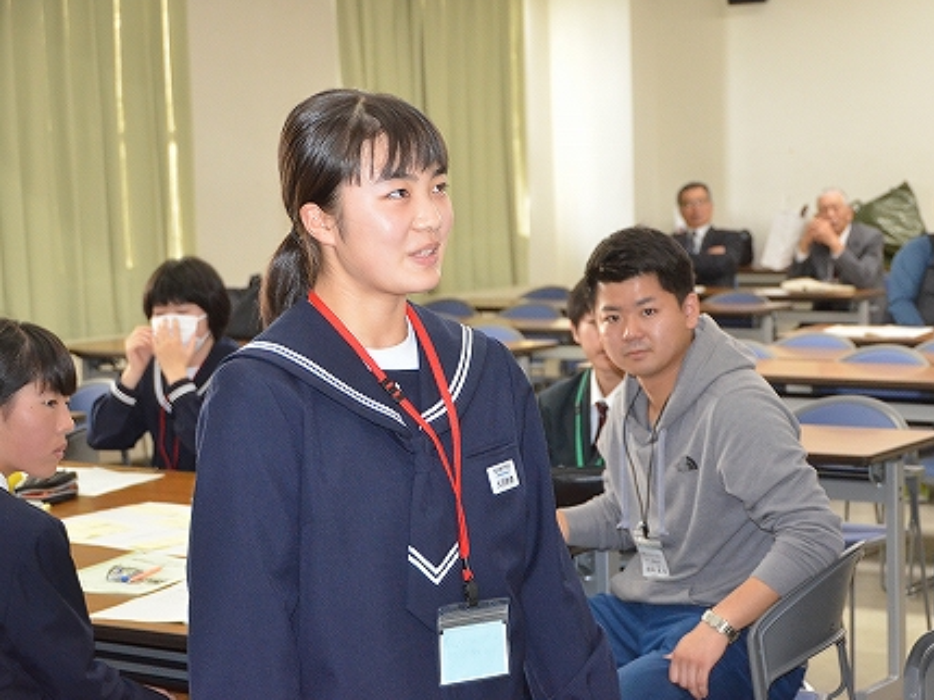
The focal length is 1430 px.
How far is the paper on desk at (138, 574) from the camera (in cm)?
268.2
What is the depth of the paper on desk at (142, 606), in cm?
245.3
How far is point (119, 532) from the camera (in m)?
3.072
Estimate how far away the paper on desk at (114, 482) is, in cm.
362.7
